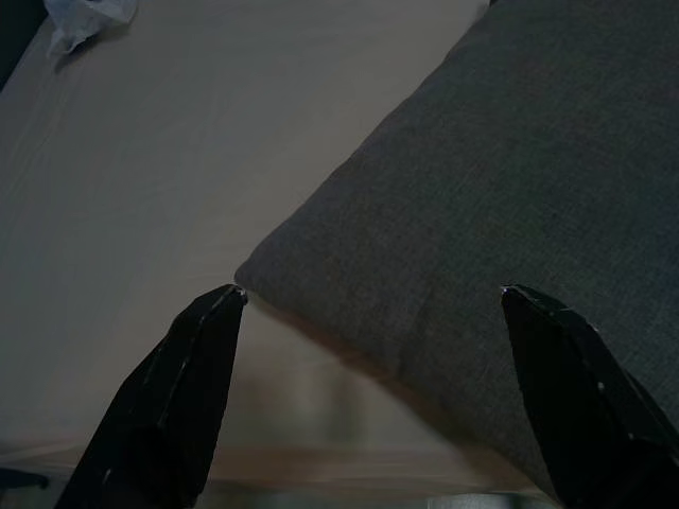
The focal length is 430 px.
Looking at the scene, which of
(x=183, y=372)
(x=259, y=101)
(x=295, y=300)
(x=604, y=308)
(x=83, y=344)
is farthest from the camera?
(x=259, y=101)

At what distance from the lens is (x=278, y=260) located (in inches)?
11.46

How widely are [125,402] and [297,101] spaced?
0.473 metres

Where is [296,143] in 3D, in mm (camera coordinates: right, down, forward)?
(-49, -114, 461)

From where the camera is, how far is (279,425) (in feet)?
1.044

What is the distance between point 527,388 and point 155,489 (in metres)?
0.077

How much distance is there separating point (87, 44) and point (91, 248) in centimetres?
42.2

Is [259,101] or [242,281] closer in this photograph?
[242,281]

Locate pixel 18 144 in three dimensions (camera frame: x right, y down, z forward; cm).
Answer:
(-43.8, -14.4, 59.0)

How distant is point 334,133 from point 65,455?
0.371m

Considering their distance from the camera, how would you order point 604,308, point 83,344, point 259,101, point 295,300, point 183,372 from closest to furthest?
point 183,372
point 604,308
point 295,300
point 83,344
point 259,101

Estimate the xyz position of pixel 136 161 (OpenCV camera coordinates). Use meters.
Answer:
(-0.241, -0.105, 0.509)

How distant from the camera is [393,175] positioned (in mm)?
263

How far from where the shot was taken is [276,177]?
1.449 feet

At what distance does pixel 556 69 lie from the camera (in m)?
0.265

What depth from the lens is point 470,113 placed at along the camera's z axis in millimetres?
264

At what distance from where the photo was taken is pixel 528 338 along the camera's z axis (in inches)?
3.82

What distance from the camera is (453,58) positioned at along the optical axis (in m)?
0.309

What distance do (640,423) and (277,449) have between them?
0.961 feet

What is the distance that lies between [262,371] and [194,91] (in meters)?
0.389

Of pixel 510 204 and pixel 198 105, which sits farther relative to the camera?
pixel 198 105

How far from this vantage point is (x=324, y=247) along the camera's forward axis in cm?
27.0

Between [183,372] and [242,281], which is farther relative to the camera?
[242,281]
